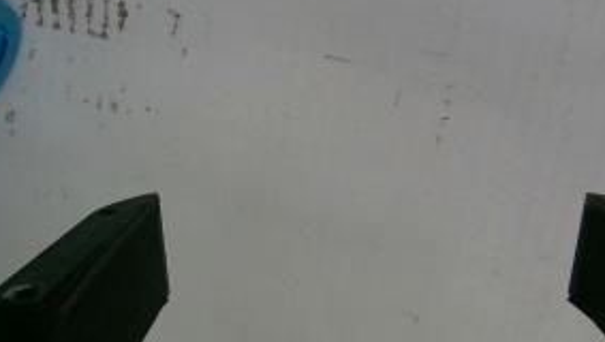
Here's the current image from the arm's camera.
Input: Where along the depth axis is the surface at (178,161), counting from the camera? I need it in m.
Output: 0.287 m
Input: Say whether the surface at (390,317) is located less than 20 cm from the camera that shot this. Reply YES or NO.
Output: NO
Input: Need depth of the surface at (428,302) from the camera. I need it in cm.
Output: 26.5 cm
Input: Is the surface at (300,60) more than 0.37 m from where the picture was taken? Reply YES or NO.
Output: NO
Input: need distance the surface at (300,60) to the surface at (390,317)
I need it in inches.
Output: 6.2 in
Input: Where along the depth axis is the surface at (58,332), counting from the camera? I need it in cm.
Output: 6.2 cm
